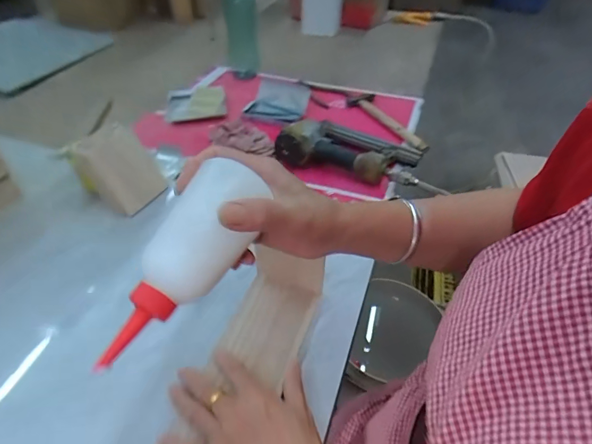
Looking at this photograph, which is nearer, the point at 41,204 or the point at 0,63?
the point at 41,204

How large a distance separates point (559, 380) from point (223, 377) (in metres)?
0.307

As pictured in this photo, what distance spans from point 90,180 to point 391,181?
475mm

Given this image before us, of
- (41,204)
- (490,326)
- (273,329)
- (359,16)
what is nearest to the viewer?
(490,326)

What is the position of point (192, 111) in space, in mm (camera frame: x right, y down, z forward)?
(-222, -239, 839)

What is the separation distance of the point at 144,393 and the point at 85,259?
0.697ft

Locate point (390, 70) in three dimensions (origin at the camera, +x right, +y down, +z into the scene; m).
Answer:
(0.279, -0.446, 1.148)

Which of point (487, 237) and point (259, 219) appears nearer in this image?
point (259, 219)

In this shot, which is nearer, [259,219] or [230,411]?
[259,219]

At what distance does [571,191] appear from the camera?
267 millimetres

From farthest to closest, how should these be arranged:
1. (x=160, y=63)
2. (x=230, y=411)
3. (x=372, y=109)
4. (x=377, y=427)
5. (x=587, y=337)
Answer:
(x=160, y=63), (x=372, y=109), (x=377, y=427), (x=230, y=411), (x=587, y=337)

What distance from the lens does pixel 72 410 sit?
0.386 meters

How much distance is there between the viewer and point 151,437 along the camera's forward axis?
0.359 m

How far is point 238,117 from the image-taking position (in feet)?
2.839

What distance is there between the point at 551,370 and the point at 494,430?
4.1 centimetres

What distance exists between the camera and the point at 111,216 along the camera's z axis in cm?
57.7

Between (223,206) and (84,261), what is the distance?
356mm

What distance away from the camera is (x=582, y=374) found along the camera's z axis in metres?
0.178

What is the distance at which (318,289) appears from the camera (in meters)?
0.497

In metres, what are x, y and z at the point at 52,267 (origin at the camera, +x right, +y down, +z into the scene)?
(-0.314, 0.059, 0.503)

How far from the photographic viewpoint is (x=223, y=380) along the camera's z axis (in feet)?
1.313

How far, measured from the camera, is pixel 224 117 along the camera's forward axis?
2.783 ft
